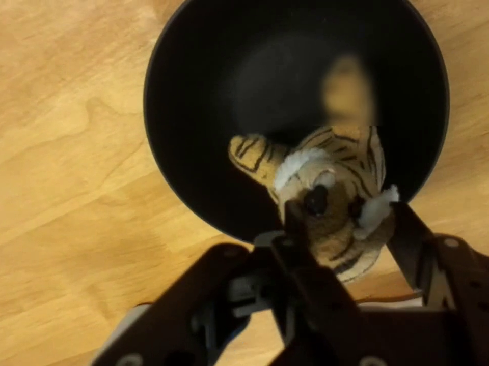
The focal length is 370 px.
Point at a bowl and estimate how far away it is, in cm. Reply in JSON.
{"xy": [244, 52], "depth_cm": 25.2}
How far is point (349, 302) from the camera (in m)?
0.090
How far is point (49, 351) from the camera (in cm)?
42.6
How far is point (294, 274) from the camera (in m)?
0.100
